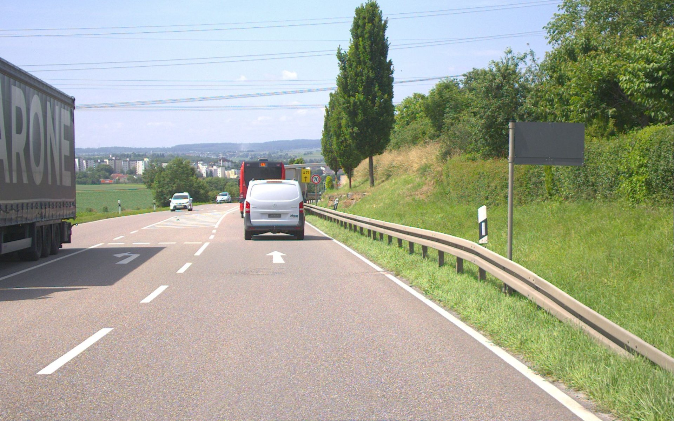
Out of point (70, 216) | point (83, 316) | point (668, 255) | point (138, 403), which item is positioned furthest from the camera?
point (70, 216)

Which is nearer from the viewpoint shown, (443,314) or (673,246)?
(443,314)

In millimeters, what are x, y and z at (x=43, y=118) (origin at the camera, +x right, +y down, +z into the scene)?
(-6263, -1881, 25850)

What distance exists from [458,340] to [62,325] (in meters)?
4.59

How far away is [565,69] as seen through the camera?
41394mm

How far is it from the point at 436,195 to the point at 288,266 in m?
28.9

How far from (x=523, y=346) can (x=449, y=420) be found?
3.03m

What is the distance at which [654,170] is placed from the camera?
22.9 meters

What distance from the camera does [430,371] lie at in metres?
10.1

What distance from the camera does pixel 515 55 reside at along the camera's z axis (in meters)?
48.4

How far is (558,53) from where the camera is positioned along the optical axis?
140ft

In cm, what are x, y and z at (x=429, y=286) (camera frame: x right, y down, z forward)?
(146, 123, 1849)

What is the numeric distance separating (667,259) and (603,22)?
31409 mm

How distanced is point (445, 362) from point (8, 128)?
13883 mm

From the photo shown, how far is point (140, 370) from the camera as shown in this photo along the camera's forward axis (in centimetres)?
1019

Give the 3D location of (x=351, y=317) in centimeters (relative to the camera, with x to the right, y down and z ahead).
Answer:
(20, 132, 1442)

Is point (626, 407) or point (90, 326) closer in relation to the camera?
point (626, 407)

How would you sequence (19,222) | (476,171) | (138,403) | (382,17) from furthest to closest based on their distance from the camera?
(382,17)
(476,171)
(19,222)
(138,403)

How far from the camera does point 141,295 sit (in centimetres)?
1738

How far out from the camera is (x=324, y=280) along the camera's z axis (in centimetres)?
2044

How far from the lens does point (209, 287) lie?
19.0 m

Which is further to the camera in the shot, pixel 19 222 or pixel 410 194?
pixel 410 194

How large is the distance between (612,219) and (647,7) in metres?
20.9
